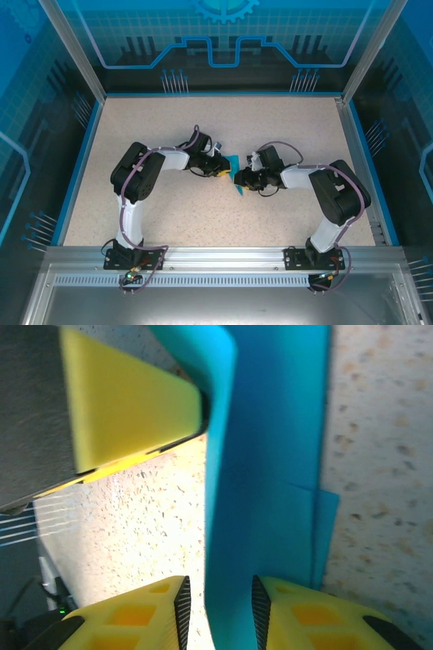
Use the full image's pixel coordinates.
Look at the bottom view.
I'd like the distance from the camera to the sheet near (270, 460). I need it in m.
0.084
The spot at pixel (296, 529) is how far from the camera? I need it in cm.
8.4
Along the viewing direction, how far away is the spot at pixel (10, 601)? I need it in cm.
62.9
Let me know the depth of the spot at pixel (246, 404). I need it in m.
0.083
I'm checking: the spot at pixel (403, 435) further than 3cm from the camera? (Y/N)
Y
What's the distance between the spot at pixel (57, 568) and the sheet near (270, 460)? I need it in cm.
54.2
